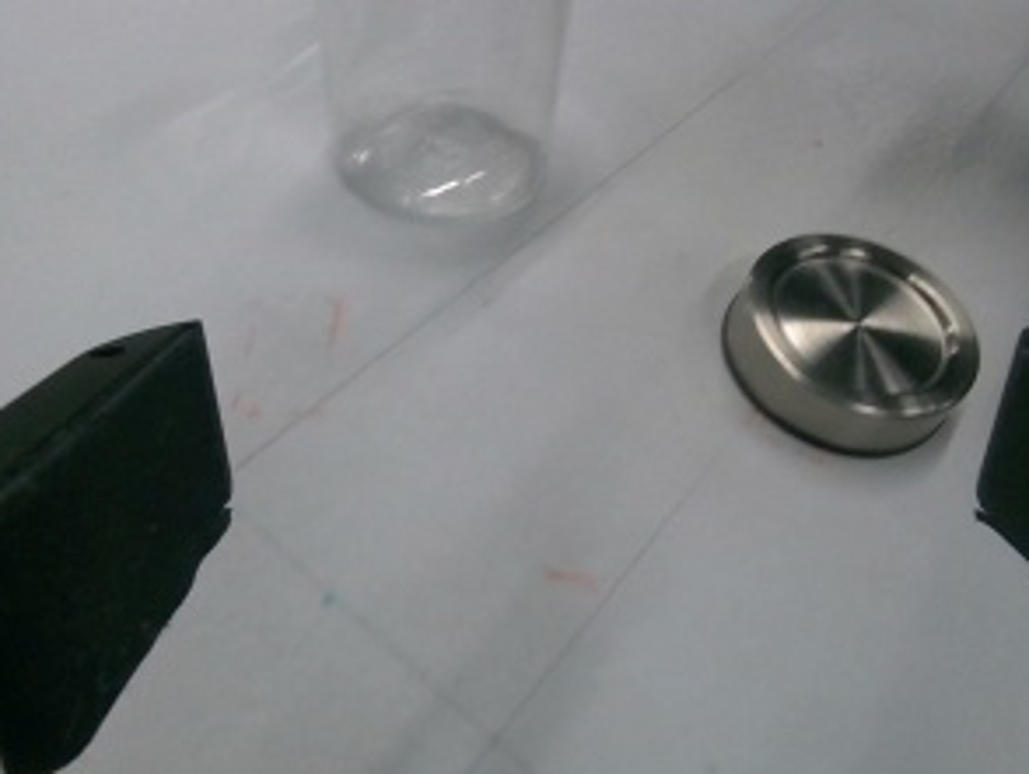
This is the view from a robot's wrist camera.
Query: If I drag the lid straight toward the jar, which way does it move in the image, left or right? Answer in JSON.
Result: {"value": "left"}
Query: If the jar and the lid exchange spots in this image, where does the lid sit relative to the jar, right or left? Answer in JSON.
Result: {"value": "left"}
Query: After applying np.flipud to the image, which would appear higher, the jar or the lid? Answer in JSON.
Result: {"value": "the lid"}
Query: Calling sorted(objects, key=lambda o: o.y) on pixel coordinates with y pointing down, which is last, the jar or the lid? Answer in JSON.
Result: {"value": "the lid"}
